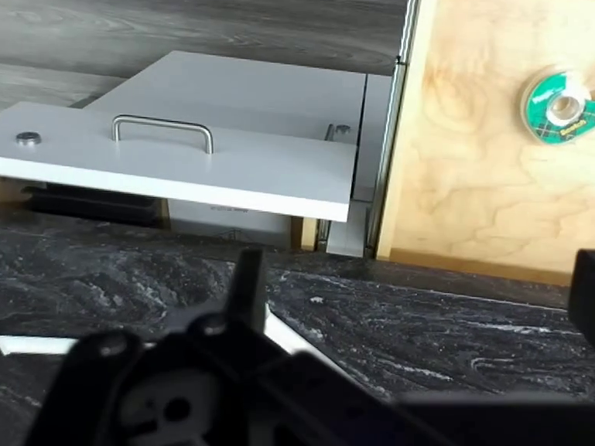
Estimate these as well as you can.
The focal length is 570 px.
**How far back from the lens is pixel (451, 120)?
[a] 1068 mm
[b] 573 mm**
b

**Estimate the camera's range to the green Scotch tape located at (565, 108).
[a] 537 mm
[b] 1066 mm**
a

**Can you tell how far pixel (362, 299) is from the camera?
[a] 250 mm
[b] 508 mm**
b

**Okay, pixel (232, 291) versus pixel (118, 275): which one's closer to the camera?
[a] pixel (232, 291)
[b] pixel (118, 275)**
a

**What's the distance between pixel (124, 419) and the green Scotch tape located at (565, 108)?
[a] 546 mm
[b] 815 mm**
a

